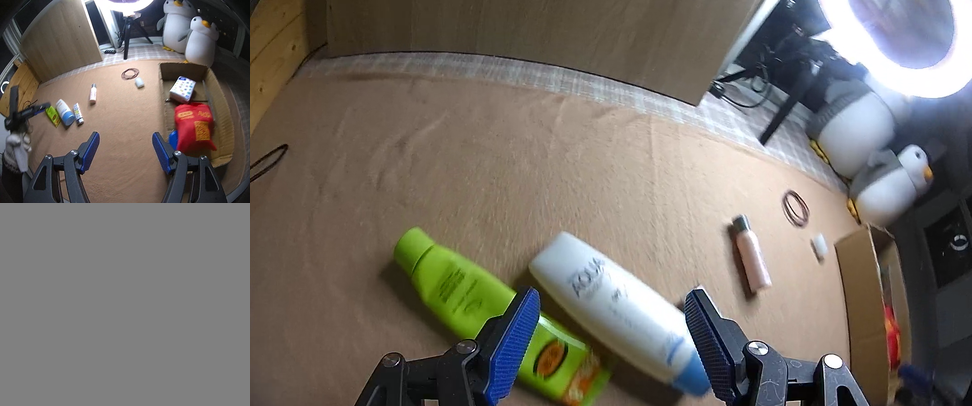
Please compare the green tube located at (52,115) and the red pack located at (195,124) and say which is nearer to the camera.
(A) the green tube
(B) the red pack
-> (B) the red pack
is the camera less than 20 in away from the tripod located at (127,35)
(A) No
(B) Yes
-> (B) Yes
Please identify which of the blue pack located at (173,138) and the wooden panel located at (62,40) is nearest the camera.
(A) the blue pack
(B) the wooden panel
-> (A) the blue pack
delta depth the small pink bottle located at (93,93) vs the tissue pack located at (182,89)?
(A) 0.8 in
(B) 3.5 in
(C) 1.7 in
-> (B) 3.5 in
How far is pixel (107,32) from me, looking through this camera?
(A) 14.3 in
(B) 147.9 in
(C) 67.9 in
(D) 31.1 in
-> (A) 14.3 in
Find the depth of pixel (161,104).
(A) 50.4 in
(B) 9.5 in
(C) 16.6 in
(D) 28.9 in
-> (B) 9.5 in
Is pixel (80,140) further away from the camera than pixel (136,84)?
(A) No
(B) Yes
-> (A) No
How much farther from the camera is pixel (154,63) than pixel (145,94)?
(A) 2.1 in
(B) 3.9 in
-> (A) 2.1 in
